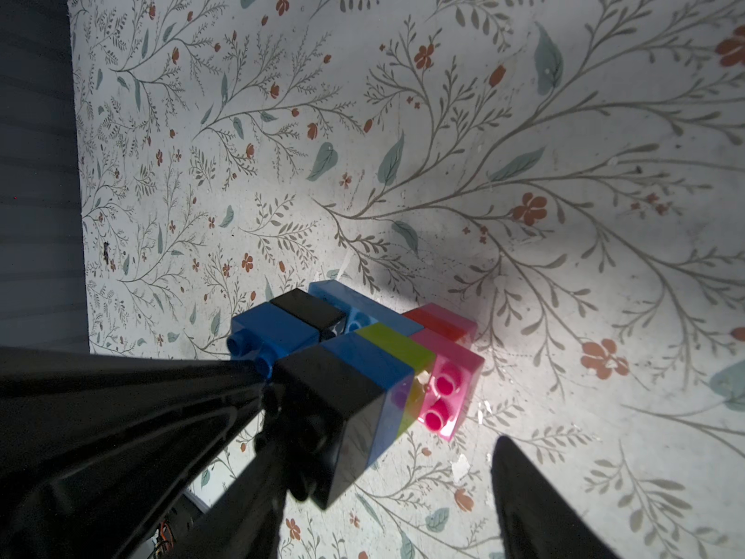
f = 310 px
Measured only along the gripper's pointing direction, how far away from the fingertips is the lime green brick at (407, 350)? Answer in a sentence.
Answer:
Counting only the direction the gripper points, the lime green brick at (407, 350) is ahead of the jaw tips by 3.6 centimeters.
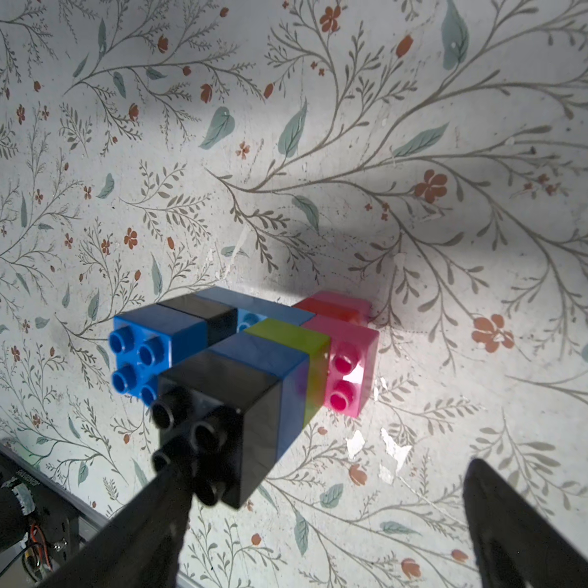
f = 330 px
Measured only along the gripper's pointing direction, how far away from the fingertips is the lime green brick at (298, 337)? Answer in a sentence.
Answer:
Counting only the direction the gripper points, the lime green brick at (298, 337) is ahead of the jaw tips by 4.7 centimeters.
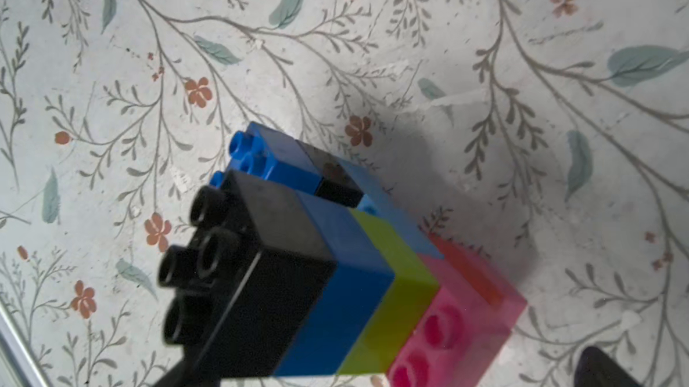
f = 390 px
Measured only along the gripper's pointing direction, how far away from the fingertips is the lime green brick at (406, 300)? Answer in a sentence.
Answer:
Counting only the direction the gripper points, the lime green brick at (406, 300) is ahead of the jaw tips by 1.3 centimeters.
